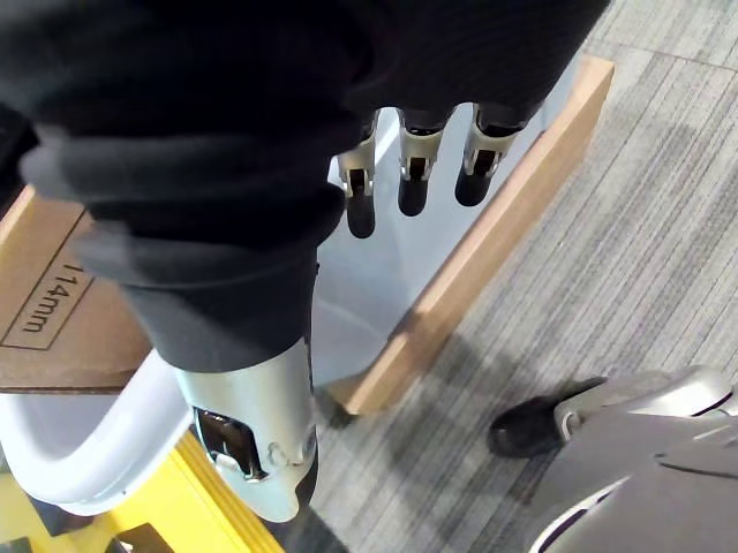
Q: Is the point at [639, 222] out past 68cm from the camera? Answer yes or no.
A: no
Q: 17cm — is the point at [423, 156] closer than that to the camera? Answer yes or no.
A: yes
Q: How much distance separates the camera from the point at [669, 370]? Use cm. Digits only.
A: 47.5
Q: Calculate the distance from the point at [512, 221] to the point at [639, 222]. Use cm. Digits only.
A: 21.2
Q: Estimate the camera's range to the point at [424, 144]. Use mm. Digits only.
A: 125
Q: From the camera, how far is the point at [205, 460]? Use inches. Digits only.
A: 20.9
